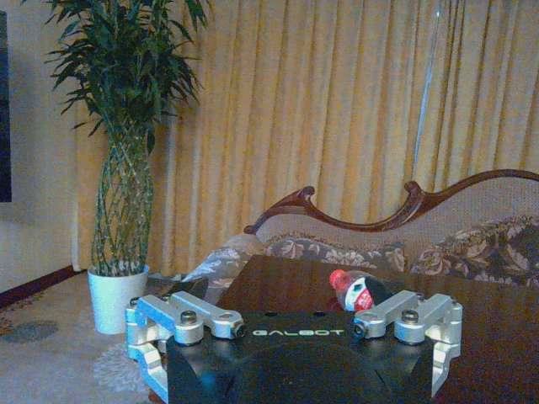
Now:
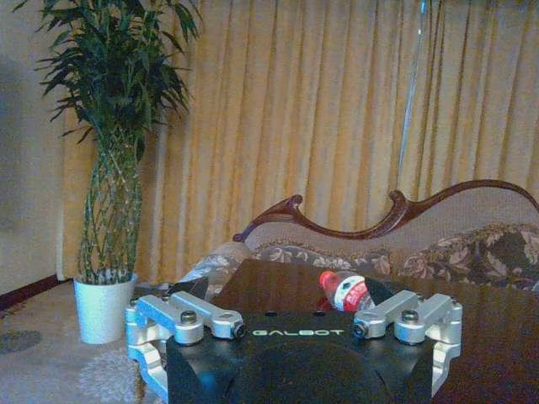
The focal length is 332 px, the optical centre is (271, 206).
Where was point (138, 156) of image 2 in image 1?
[149, 148]
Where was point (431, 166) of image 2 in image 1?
[448, 155]
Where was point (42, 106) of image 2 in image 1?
[53, 99]
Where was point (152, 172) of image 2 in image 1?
[164, 164]
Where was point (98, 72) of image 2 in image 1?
[107, 64]
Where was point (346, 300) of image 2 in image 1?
[358, 301]
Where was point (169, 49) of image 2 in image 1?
[178, 38]
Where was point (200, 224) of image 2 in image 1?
[211, 215]
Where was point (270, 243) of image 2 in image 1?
[282, 236]
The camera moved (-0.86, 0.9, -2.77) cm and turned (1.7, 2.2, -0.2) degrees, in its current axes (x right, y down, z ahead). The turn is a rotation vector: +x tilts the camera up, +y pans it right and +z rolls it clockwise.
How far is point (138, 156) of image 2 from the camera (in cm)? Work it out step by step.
In image 1: (149, 148)
Lens distortion: small
Corrected for the turn = (149, 148) rotated by (-1.7, -2.2, 0.2) degrees = (135, 157)
Parallax in x = 135 - 138 = -3 px, too small to triangulate
Depth by eye ≈ 198.4 cm
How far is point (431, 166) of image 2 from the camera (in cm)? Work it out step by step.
In image 1: (448, 155)
Lens distortion: small
Corrected for the turn = (448, 155) rotated by (-1.7, -2.2, 0.2) degrees = (431, 167)
Parallax in y = 167 - 166 = 1 px, too small to triangulate
Depth by eye ≈ 231.5 cm
